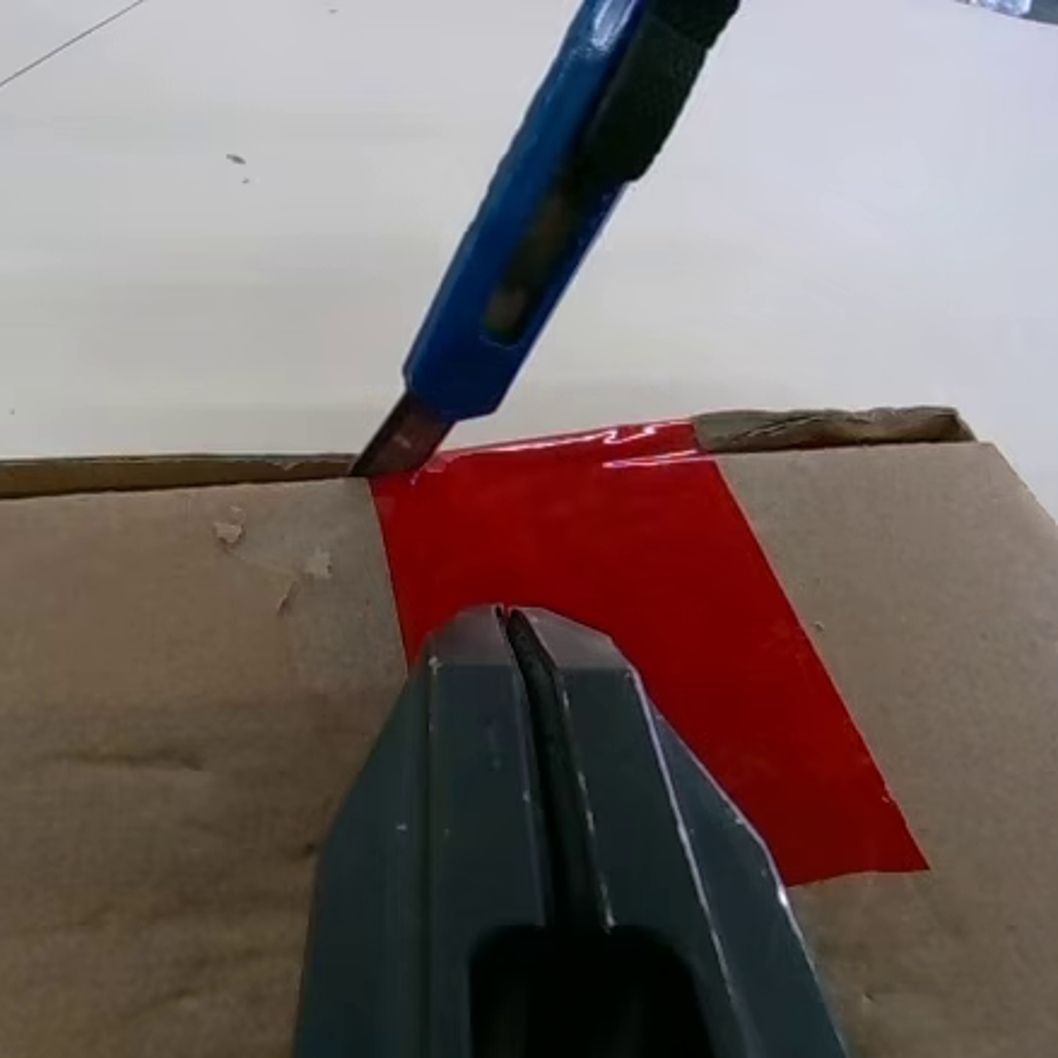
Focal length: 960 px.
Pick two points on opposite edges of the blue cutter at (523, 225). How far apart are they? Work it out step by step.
True size ~ 1.2 cm
Endpoints: (483, 204), (581, 256)
Size in the image = sqrt((581 - 483)**2 + (256 - 204)**2) = 111 px
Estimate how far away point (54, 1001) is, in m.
0.08
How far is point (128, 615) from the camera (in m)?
0.11
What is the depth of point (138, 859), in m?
0.09
